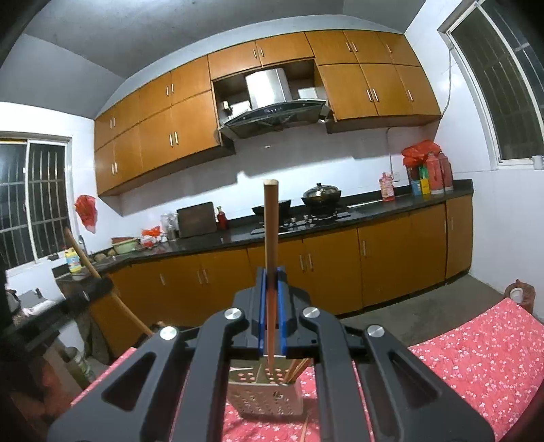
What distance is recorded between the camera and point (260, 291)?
3.77 inches

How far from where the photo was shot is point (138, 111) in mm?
1556

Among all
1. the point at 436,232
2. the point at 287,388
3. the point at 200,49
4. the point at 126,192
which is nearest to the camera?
the point at 287,388

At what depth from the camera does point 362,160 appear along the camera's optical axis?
1761 mm

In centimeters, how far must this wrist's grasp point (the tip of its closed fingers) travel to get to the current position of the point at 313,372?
39.2

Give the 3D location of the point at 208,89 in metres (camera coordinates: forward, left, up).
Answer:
(1.461, 0.538, 1.127)

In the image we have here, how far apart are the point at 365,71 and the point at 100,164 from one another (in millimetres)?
2802

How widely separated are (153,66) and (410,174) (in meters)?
2.876

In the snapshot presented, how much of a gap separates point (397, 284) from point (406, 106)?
57.91 inches

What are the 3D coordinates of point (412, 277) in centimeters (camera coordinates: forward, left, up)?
(130.2, -108.3, -42.7)

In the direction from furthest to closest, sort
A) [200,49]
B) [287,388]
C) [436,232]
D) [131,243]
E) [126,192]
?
[126,192] → [131,243] → [200,49] → [436,232] → [287,388]

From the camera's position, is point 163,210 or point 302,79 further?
point 163,210

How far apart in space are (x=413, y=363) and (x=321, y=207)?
1.538m

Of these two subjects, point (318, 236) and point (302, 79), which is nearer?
point (318, 236)

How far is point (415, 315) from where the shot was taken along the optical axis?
3.703 feet

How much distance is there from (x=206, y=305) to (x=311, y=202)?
114.7cm

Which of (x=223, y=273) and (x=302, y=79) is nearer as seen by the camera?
(x=223, y=273)

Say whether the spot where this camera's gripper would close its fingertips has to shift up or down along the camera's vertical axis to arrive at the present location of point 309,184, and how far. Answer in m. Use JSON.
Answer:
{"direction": "up", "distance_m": 0.373}

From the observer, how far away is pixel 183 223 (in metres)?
1.971

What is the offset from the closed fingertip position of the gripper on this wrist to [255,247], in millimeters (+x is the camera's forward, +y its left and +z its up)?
(1256, 105, -132)

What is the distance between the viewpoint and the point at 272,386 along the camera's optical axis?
0.740 feet

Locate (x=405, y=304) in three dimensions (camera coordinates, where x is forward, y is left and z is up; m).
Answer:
(1.305, -1.059, -0.652)

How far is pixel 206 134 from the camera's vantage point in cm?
152.1

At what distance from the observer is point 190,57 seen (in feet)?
4.813

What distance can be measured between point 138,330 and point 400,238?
2.274 metres

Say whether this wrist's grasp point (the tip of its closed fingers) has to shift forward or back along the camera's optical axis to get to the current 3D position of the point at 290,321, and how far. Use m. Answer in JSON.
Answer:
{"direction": "back", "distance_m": 0.052}

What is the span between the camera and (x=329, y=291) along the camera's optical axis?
1.384 metres
